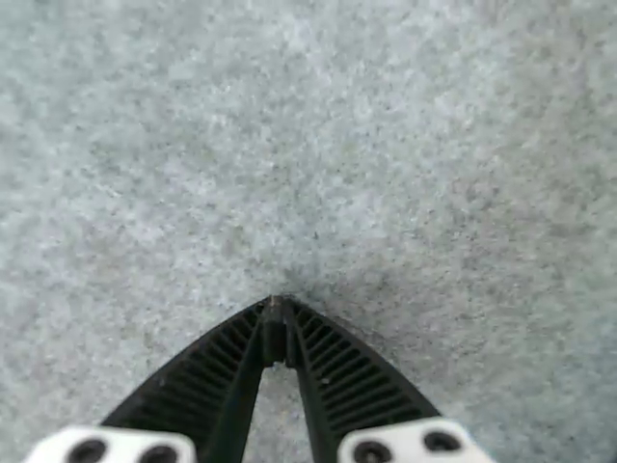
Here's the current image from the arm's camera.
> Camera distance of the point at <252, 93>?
0.101 metres
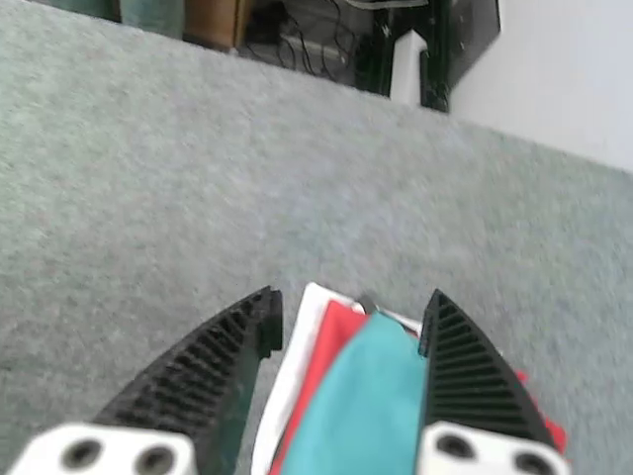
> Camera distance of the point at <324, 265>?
0.363 metres
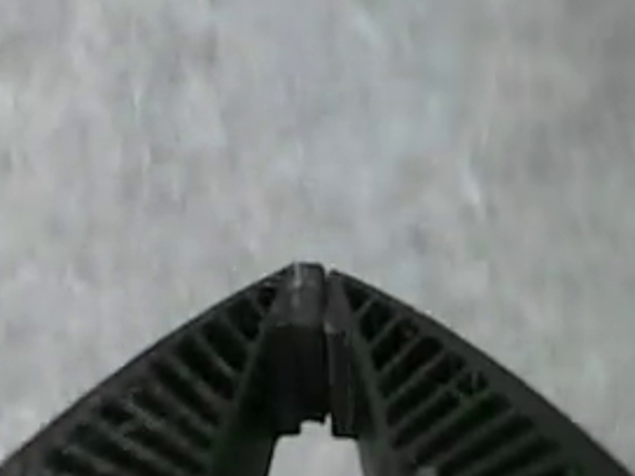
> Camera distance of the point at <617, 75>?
0.180 metres
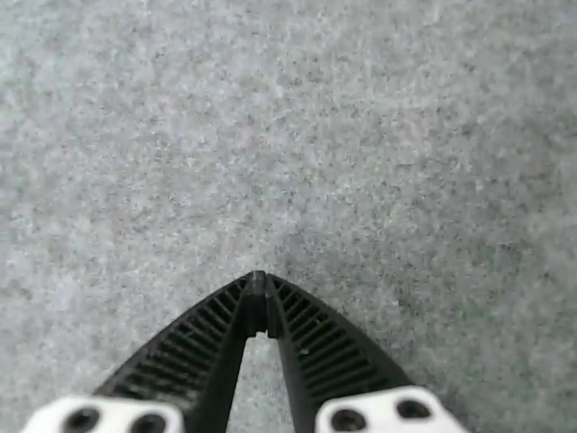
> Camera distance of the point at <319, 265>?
0.129 metres
